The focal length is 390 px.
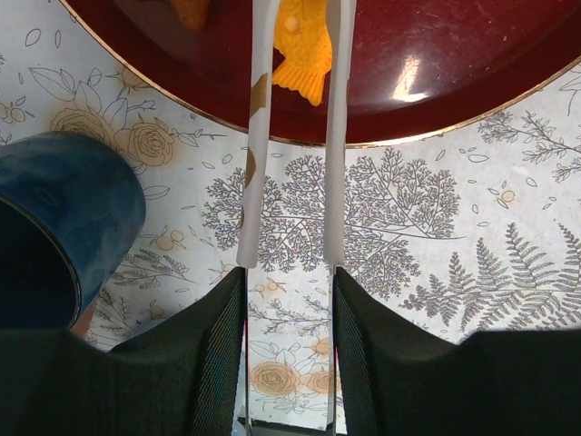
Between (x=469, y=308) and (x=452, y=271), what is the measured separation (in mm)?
35

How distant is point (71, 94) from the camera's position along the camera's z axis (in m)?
0.217

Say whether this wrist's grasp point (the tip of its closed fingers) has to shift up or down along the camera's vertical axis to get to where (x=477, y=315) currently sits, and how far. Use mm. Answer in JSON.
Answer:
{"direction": "down", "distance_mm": 48}

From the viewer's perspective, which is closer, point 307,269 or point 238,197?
point 238,197

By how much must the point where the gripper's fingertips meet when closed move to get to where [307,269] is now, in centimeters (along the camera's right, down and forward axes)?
(1.1, 1.4, 11.0)

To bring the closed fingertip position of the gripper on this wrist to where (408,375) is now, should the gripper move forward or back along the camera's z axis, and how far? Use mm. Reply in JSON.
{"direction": "back", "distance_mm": 102}

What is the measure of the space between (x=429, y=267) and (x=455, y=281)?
2.1cm

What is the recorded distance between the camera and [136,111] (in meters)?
0.219

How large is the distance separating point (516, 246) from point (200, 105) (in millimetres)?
205

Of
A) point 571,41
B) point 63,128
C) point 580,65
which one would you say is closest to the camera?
point 571,41

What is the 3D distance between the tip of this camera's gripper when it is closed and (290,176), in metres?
0.092

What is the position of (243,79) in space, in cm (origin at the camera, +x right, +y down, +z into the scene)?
(-2.4, -7.1, 20.2)

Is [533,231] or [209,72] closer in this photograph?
[209,72]

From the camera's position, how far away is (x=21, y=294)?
0.209 meters

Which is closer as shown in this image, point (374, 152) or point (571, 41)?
point (571, 41)

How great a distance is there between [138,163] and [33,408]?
0.219 m

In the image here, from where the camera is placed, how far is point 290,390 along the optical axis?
31.6 centimetres

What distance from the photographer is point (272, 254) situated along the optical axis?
0.840ft

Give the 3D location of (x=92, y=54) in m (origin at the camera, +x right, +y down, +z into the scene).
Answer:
(-0.104, -0.086, 0.206)

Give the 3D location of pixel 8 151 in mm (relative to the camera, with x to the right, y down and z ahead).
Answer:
(-129, -31, 180)

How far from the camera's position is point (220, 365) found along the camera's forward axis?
0.288ft

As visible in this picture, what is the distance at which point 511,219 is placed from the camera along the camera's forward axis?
0.232m

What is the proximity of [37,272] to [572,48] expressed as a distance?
295 mm

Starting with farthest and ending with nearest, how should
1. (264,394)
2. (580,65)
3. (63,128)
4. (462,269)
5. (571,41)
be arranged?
(264,394), (462,269), (63,128), (580,65), (571,41)

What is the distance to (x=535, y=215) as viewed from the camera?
230 mm

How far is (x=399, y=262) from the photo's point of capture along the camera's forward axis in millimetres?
251

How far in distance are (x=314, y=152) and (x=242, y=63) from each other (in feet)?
0.198
